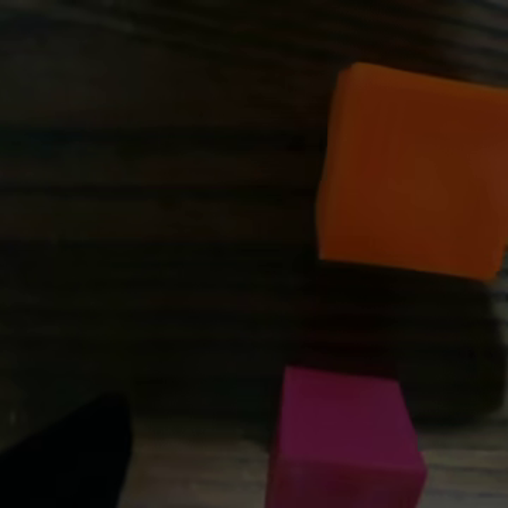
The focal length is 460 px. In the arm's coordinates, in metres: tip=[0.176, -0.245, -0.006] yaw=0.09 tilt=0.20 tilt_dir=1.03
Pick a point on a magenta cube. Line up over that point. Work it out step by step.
Magenta cube: at (347, 463)
Going straight down, the gripper lands at: (318, 424)
Error right in the image ≈ 0.005 m
Error up in the image ≈ 0.006 m (measured in the arm's xy plane; from this camera angle, the point appears below the landing spot)
Image right, in the arm's axes = (cos(yaw), sin(yaw)) = (cos(0.09), sin(0.09)) = (0.996, 0.090)
Image up, in the arm's axes = (-sin(yaw), cos(yaw)) = (-0.090, 0.996)
Move = error right × image right + error up × image up = 0.005 × (0.996, 0.090) + 0.006 × (-0.090, 0.996) = (0.004, 0.006) m
Goal = tip + move = (0.176, -0.245) + (0.004, 0.006) = (0.180, -0.239) m
Length of the move = √(0.004² + 0.006²) = 0.007 m
Lined up before the move (within 0.02 m)? 0.007 < 0.02, so yes
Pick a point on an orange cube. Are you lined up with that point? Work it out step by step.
Orange cube: at (432, 136)
Going straight down, the gripper lands at: (318, 424)
Error right in the image ≈ 0.014 m
Error up in the image ≈ 0.060 m
Image right, in the arm's axes = (cos(yaw), sin(yaw)) = (cos(0.09), sin(0.09)) = (0.996, 0.090)
Image up, in the arm's axes = (-sin(yaw), cos(yaw)) = (-0.090, 0.996)
Move = error right × image right + error up × image up = 0.014 × (0.996, 0.090) + 0.060 × (-0.090, 0.996) = (0.009, 0.061) m
Goal = tip + move = (0.176, -0.245) + (0.009, 0.061) = (0.185, -0.184) m
Length of the move = √(0.009² + 0.061²) = 0.062 m
Lined up (within 0.02 m)? 0.062 ≥ 0.02, so no
